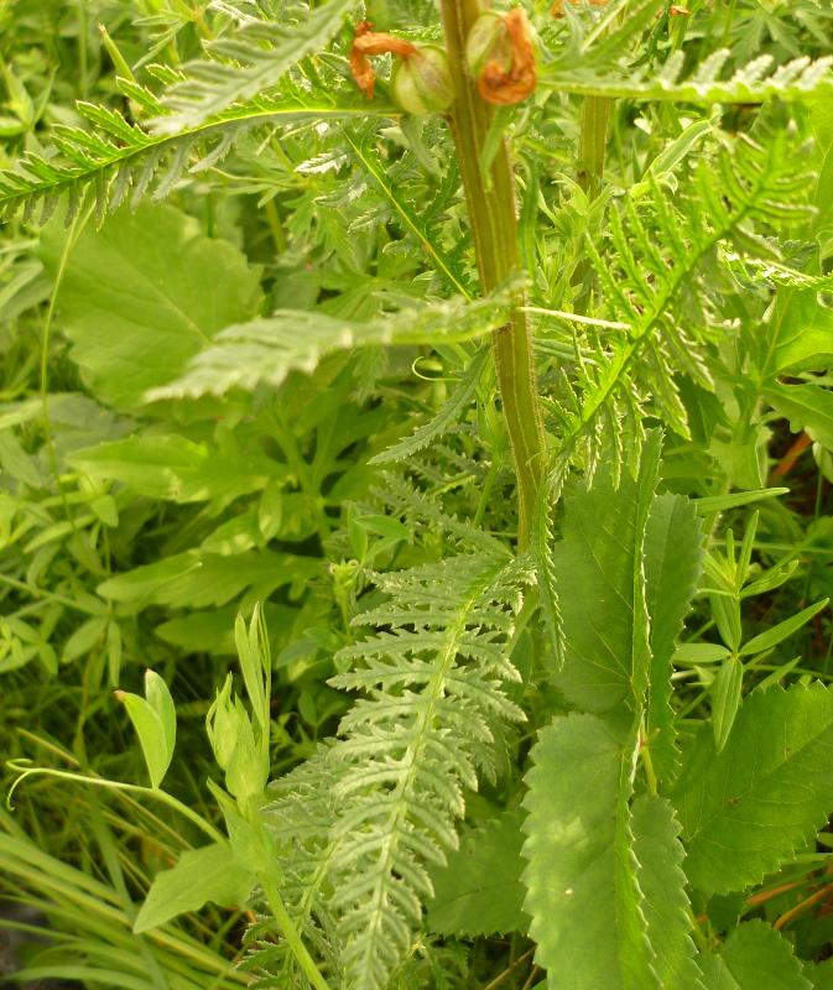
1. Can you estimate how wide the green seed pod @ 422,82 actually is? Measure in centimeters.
1.0 cm
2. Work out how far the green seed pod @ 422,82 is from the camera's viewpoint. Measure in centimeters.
23.5 cm
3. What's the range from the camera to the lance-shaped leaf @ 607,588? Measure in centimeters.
30.4 cm
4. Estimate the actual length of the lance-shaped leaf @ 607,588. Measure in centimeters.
5.5 cm
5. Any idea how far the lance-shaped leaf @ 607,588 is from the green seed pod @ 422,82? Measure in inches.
4.4 in
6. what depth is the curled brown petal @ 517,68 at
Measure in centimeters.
22.7 cm
